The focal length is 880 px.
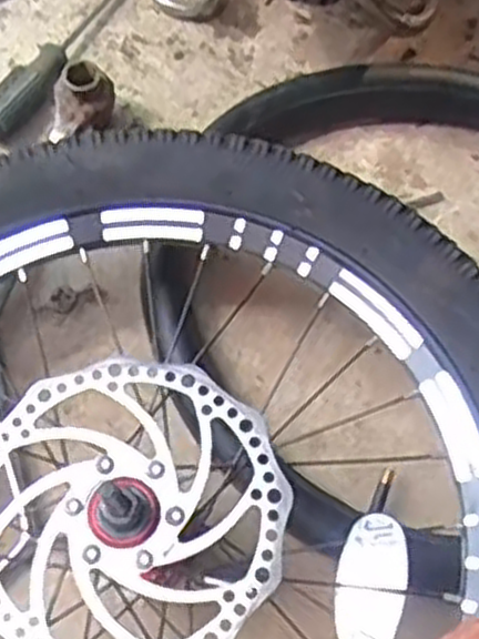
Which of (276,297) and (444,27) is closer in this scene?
(276,297)

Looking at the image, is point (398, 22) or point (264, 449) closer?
point (264, 449)

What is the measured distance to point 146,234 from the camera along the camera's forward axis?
50.6cm

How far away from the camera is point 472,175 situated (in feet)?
2.274

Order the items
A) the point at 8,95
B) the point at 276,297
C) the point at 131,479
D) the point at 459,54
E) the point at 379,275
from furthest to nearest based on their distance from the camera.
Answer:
the point at 459,54 > the point at 8,95 > the point at 276,297 > the point at 379,275 > the point at 131,479

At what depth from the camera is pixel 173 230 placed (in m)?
0.505

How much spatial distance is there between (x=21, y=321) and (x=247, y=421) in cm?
24.0

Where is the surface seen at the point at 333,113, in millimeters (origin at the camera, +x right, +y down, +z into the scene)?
(72, -157, 689)

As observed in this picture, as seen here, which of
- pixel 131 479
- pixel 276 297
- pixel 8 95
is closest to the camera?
pixel 131 479

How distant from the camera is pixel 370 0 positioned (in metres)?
0.763

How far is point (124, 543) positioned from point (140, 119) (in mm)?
381

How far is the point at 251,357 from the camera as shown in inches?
22.98

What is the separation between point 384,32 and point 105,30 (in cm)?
23.0

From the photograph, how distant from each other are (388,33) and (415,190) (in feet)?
0.510

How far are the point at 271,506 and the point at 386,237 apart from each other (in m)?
0.166

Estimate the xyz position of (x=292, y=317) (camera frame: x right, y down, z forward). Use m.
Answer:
(0.034, -0.001, 0.578)

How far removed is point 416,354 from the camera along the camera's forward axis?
1.539ft

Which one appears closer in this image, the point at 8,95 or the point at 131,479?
the point at 131,479

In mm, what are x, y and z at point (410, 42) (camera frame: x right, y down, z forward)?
(142, -228, 750)

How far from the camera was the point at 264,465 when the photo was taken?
0.410 m

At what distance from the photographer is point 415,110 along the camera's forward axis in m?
0.710

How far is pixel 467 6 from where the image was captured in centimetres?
78.2

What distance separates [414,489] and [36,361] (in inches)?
10.39
